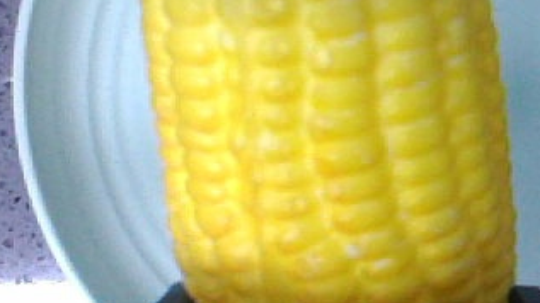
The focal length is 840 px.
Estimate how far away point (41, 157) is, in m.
0.22
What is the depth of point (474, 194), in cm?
9.8
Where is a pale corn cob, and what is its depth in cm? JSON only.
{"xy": [321, 43], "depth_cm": 8.8}
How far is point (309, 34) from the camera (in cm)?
8.8
